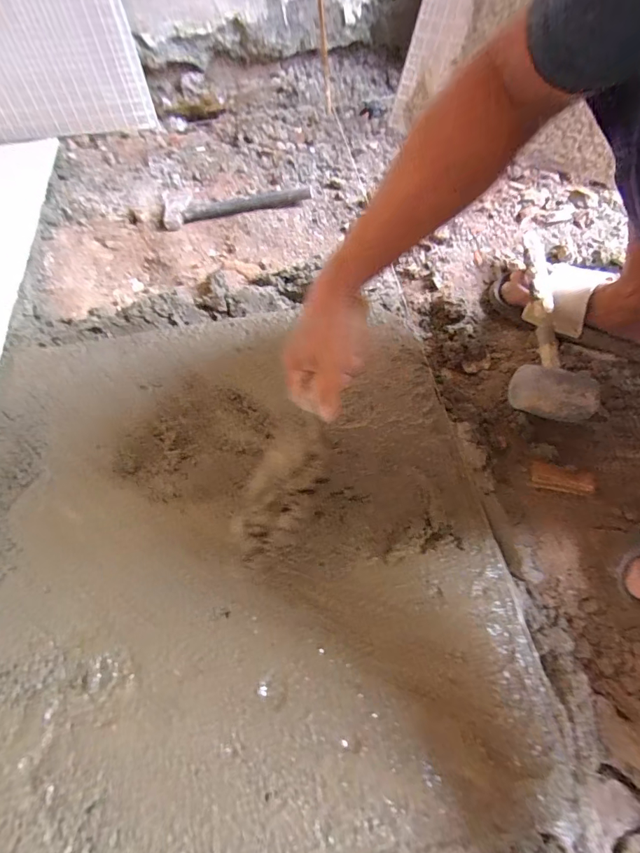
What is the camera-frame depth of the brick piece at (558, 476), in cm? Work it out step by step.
Opposite edges: (529, 472), (596, 486)
Real size parallel to the image plane ≈ 8.1 cm
Size in the image = sqrt((596 - 529)^2 + (486 - 472)^2) = 68 px
Focal length ≈ 400 px
Distance = focal length * real size / size in the image = 400 * 8.1 / 68 = 47.6 cm
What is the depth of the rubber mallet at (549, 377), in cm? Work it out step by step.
Opposite edges: (535, 231), (518, 410)
Real size parallel to the image plane ≈ 24.8 cm
Size in the image = sqrt((535 - 518)^2 + (410 - 231)^2) = 180 px
Distance = focal length * real size / size in the image = 400 * 24.8 / 180 = 55.1 cm
